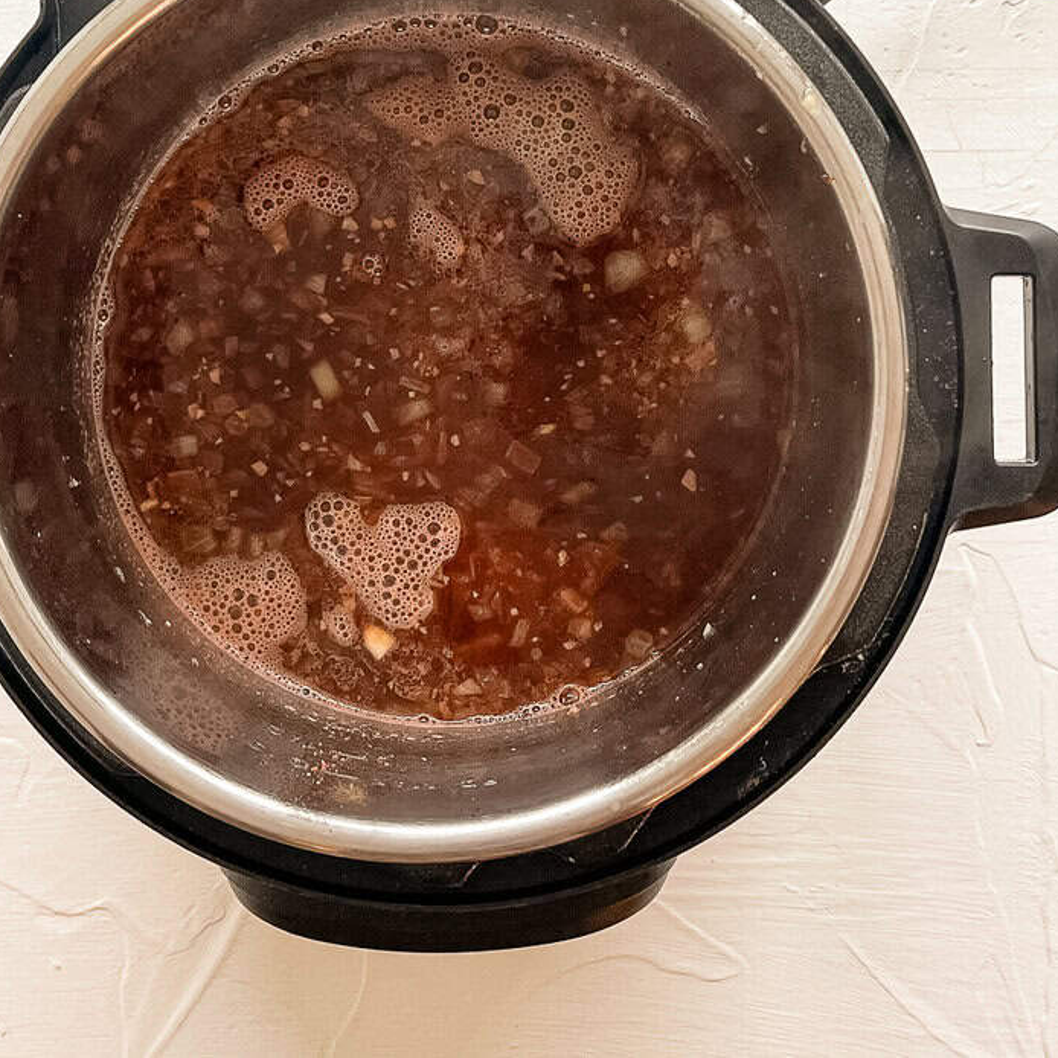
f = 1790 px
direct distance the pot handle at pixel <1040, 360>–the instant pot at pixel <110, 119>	249 mm.
